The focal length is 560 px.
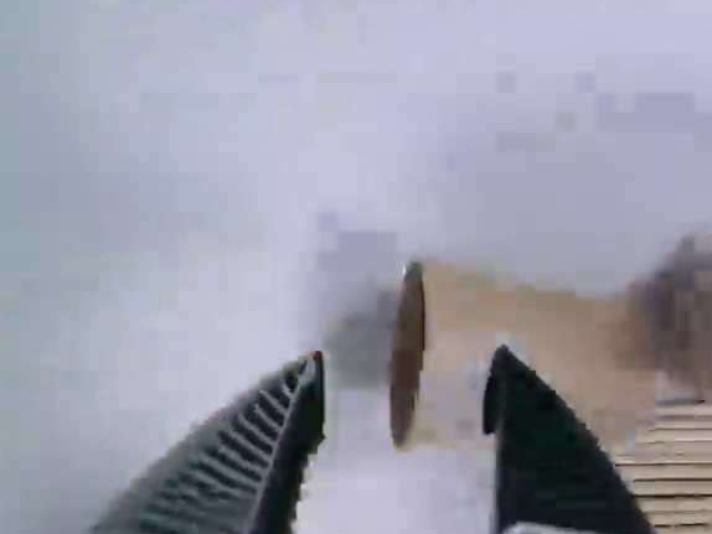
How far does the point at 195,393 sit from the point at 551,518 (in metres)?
0.218

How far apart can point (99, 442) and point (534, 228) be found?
9.13 inches

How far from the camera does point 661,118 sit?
9.90 inches

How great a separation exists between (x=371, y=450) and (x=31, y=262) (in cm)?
19.1

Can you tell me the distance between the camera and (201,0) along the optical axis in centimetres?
27.8

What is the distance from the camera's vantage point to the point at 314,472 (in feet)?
0.868

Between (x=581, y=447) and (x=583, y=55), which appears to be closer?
(x=581, y=447)

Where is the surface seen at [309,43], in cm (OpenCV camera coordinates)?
(-2.2, -10.8, 27.2)

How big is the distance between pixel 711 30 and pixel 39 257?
33.4 cm

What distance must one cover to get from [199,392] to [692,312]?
22.4cm

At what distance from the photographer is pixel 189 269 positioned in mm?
272

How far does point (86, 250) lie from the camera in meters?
0.277

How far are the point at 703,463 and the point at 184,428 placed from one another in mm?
237

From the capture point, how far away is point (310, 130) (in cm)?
26.9

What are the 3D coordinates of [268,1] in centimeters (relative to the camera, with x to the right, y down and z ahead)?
(-4.3, -12.9, 27.5)

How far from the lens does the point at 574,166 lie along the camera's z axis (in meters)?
0.255

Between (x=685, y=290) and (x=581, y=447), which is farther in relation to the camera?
(x=685, y=290)

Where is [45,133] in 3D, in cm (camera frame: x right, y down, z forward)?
(-15.5, -6.7, 28.2)

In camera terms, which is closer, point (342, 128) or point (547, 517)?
point (547, 517)

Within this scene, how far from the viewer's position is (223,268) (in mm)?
271

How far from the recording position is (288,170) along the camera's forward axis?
0.269 meters
